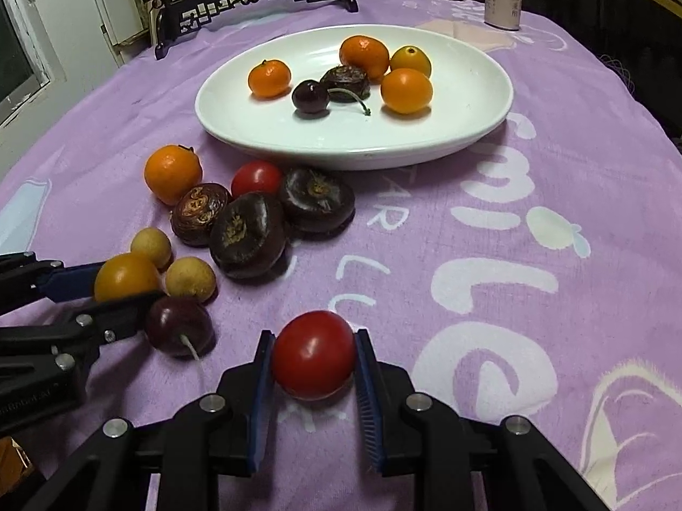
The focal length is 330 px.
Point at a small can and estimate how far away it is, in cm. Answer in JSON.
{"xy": [503, 4], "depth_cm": 35.4}
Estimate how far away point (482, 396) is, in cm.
11.3
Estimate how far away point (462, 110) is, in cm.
22.3
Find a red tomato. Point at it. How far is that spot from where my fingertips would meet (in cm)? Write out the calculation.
Where the fingertips would meet: pixel (319, 348), depth ≈ 12.9 cm
Red tomato: pixel (314, 354), depth ≈ 10.0 cm
Forward = object depth - fingertip depth = 10.0 - 12.9 = -2.9 cm
Right of the fingertips ≈ -0.2 cm
Down from the fingertips ≈ -0.6 cm
Total distance = √(forward² + right² + down²) = √((-2.9)² + (-0.2)² + (-0.6)²) = 3.0 cm
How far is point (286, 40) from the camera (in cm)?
30.3
